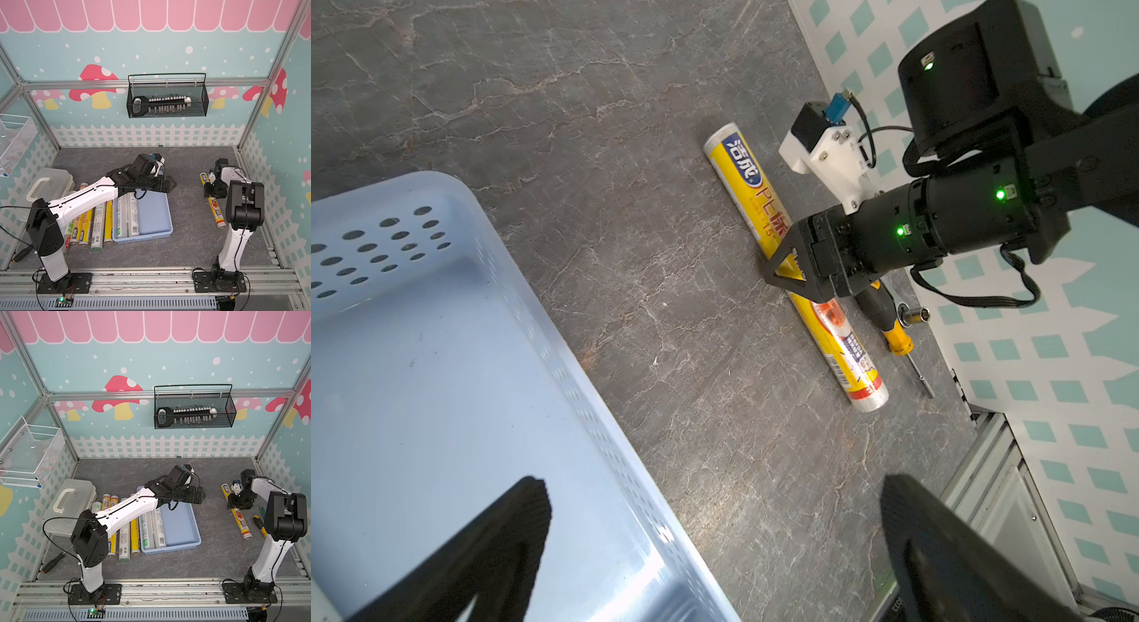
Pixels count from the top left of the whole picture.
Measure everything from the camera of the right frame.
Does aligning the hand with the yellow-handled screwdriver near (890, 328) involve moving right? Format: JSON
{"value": true}
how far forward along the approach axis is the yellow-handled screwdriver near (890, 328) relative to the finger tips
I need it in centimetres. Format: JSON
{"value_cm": 28.7}
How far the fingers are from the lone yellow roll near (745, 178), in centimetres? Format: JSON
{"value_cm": 30.1}
